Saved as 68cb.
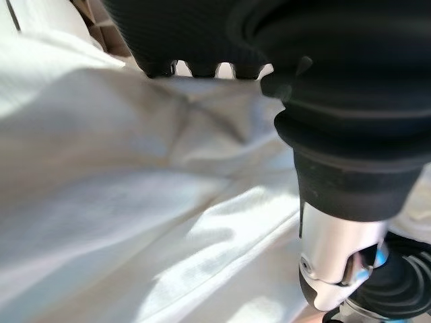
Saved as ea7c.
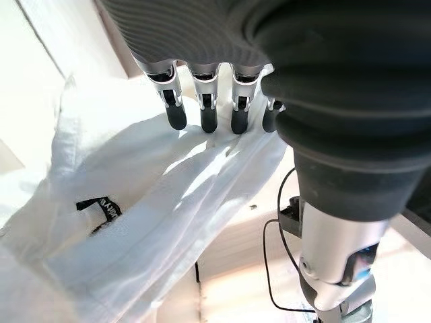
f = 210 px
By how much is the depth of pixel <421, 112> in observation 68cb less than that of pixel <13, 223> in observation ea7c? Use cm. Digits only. 10.7
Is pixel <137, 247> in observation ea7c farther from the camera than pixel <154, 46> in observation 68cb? yes
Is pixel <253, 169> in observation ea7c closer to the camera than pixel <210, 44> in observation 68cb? no
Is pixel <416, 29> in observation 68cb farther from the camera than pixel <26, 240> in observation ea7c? no
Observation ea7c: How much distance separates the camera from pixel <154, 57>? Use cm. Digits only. 8.0
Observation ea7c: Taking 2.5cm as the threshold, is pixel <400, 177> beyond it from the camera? yes
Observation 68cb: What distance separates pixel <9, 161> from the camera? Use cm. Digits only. 9.3
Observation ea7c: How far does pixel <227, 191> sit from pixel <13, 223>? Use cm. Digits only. 15.8
